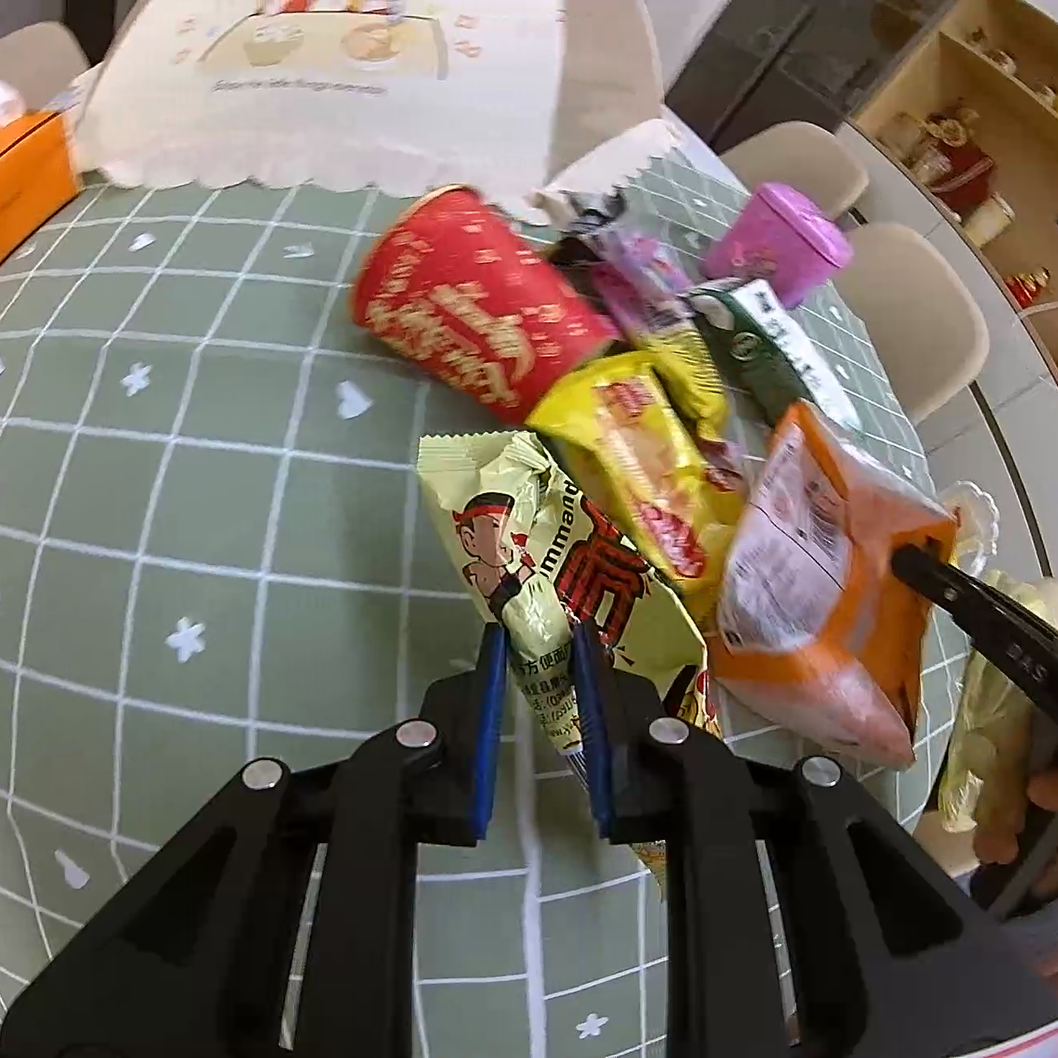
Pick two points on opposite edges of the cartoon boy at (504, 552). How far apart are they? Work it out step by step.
Actual size: about 1.5 cm
Endpoints: (467, 564), (524, 546)
Size in the image = sqrt((524 - 467)^2 + (564 - 546)^2) = 60 px
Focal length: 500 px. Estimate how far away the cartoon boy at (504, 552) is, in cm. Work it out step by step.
Depth = focal length * actual size / size in the image = 500 * 1.5 / 60 = 12.5 cm
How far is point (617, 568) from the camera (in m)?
0.13
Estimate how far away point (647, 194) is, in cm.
36.5
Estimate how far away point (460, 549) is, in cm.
13.0
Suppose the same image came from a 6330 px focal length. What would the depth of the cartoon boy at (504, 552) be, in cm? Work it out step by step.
Depth = focal length * actual size / size in the image = 6330 * 1.5 / 60 = 158.2 cm
